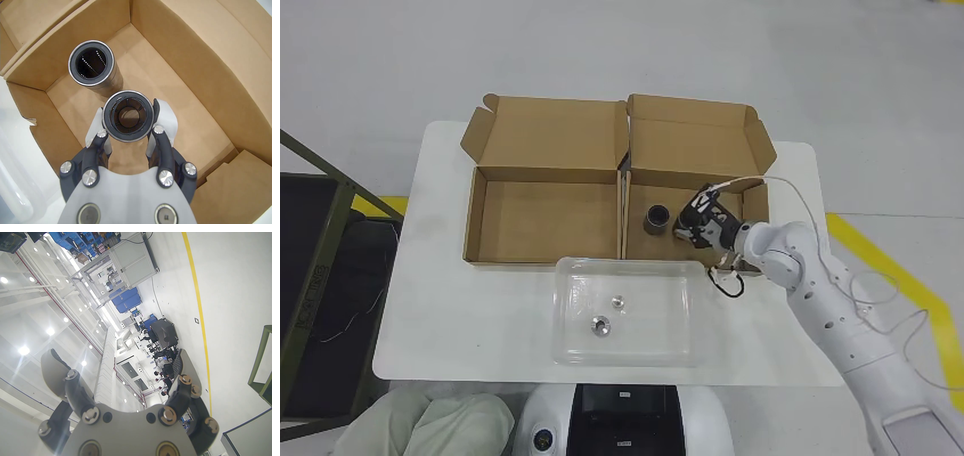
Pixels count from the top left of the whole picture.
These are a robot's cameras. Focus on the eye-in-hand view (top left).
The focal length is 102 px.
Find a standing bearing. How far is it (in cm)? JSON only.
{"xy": [91, 83], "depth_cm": 10.6}
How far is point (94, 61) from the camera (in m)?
0.126
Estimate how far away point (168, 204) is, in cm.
4.7
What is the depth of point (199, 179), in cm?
15.6
